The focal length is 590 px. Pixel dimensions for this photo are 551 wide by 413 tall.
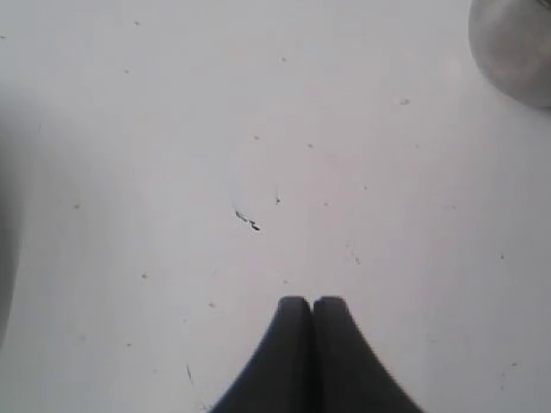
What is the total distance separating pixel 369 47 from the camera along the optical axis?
286 millimetres

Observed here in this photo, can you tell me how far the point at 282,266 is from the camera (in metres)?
0.261

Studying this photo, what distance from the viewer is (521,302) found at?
0.818ft

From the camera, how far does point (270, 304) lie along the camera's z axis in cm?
25.7

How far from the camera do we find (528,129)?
269 millimetres

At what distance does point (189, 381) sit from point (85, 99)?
142 millimetres

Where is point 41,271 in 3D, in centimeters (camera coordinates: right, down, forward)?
(-10.4, 2.9, 26.8)

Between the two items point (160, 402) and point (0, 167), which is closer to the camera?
point (160, 402)

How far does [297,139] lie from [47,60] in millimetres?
132

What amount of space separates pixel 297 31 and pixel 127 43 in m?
0.086

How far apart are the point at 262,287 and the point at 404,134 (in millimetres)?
97

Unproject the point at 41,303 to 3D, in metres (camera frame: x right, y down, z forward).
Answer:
(-0.102, 0.042, 0.265)

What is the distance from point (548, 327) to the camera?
24.6cm

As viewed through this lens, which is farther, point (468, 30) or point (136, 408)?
point (468, 30)

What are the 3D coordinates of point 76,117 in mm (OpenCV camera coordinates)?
(-95, -43, 287)

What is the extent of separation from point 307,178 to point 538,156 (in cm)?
10.7

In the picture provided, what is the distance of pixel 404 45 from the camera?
285 millimetres

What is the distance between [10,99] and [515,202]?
0.801 feet

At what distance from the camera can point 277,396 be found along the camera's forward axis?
3.19 inches

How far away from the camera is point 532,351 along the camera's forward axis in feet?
0.801

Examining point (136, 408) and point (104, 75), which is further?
point (104, 75)
